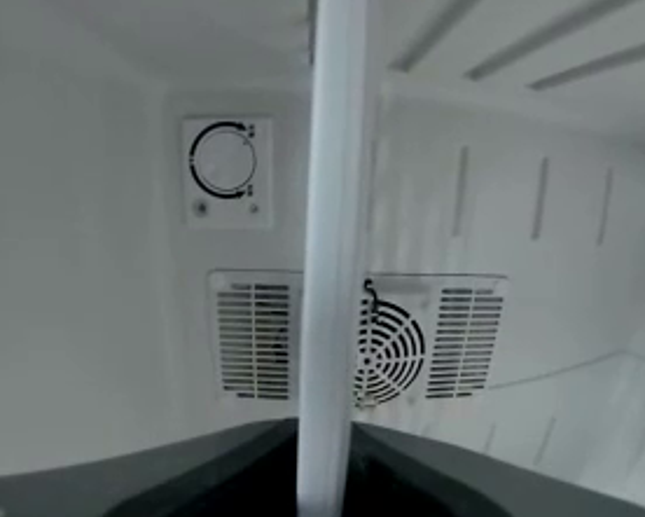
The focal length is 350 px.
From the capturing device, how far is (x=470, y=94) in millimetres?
195

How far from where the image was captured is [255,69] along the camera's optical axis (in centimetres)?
17.7

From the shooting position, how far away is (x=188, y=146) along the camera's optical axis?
0.666 feet

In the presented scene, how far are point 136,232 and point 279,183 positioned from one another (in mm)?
96

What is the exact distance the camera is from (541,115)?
0.199m

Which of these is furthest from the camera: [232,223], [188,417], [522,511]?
[188,417]

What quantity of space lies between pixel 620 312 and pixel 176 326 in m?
0.344

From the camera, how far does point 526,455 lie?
270 millimetres

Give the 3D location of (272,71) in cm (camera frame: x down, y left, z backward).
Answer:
(-10.4, 2.8, -18.2)

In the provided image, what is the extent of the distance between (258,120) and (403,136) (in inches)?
3.47

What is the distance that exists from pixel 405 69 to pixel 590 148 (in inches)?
5.88

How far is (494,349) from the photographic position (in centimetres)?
24.2

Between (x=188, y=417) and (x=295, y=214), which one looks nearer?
(x=295, y=214)

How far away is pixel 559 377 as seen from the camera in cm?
25.0

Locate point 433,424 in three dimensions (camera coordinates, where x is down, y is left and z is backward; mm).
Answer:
(131, -88, -257)

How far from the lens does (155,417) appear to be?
0.780ft

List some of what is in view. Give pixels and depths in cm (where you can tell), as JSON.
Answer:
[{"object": "fan grille", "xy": [375, 342], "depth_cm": 23.6}, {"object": "thin white shelf", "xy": [340, 141]}]
